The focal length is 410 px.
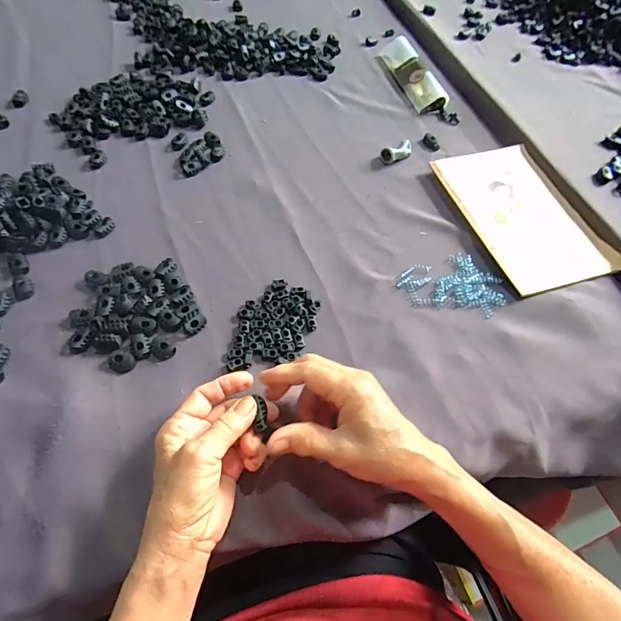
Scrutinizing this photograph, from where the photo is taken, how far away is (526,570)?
0.28 m

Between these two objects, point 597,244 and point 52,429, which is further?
point 597,244

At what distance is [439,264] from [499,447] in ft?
0.64

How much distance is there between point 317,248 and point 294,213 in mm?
57

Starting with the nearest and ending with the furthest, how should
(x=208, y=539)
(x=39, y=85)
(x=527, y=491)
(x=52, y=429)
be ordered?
(x=208, y=539) → (x=52, y=429) → (x=39, y=85) → (x=527, y=491)

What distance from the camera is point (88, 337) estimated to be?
14.30 inches

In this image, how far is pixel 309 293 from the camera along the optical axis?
41.0 cm

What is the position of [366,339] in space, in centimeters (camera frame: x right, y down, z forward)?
(5.4, 2.8, 39.4)

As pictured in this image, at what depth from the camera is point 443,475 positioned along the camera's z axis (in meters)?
0.28

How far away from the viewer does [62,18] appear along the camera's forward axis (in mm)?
628

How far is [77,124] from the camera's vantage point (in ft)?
1.66

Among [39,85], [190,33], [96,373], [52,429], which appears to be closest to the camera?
[52,429]

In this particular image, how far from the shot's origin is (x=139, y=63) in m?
0.59

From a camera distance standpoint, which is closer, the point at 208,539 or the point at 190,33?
the point at 208,539

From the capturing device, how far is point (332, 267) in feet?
1.43

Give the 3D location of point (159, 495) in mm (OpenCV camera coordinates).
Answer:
(-95, 116, 256)

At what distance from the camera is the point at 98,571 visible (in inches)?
11.04

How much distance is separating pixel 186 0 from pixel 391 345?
0.71 meters

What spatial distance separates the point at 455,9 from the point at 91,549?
36.91 inches

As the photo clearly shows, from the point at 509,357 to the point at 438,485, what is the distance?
6.75 inches

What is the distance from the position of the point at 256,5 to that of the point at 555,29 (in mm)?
522

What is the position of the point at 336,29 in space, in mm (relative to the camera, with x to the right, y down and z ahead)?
(45, -479, 694)
